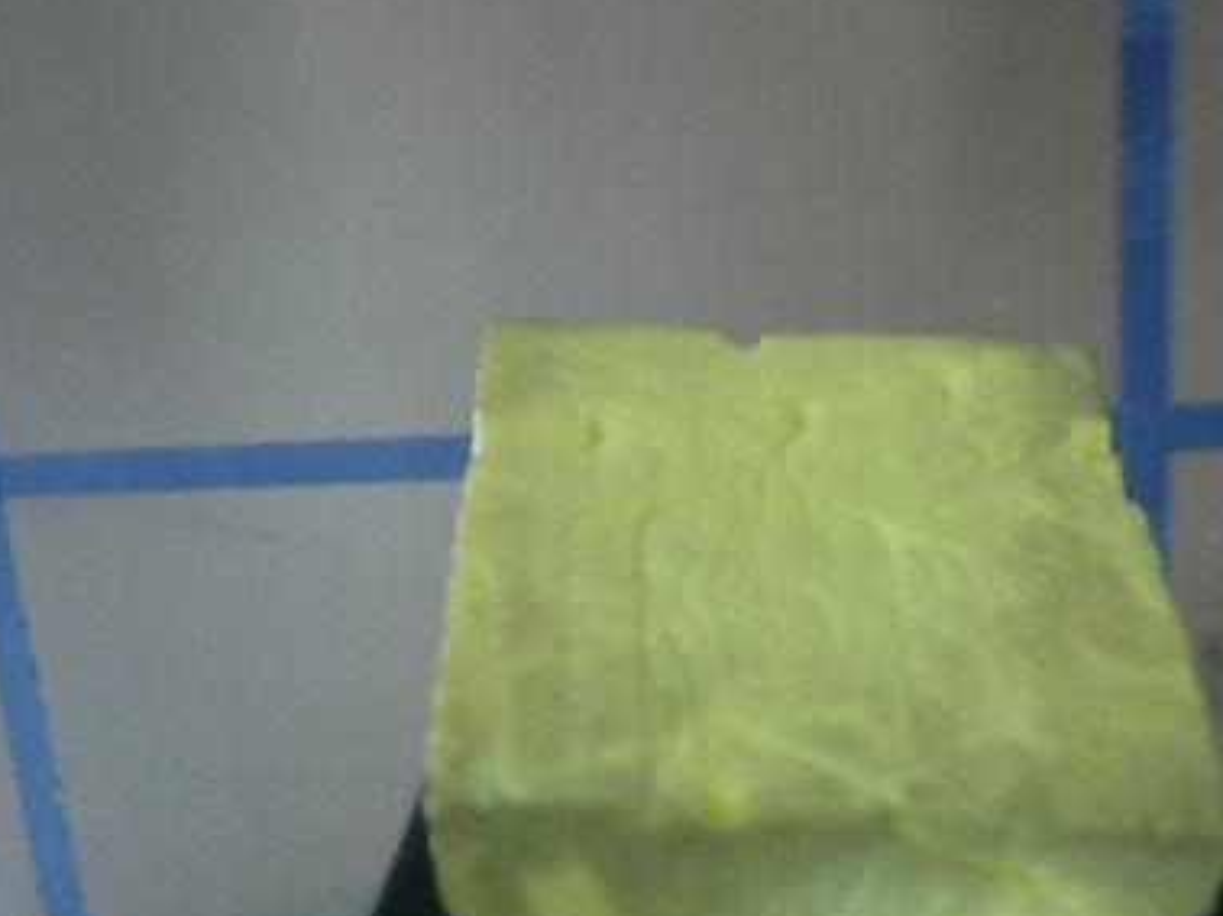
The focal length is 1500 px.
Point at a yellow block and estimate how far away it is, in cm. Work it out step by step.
Position in the image: (820, 658)
Edges: (438, 670), (1192, 670)
Size in pixels = 1192 - 438 = 754 px
True size ~ 6.1 cm
Distance = focal length * true size / size in pixels = 1500 * 6.1 / 754 = 12.1 cm
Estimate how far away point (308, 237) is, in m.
0.298
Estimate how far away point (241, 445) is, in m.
0.312
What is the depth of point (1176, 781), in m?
0.113
